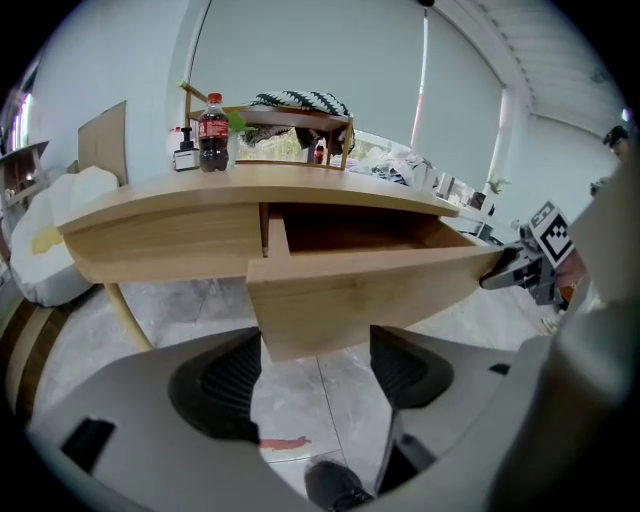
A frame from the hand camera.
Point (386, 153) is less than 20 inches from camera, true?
nope
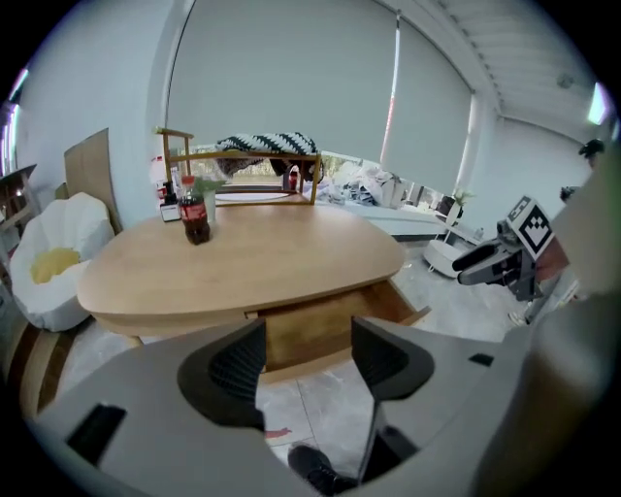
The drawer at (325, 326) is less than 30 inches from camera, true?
yep
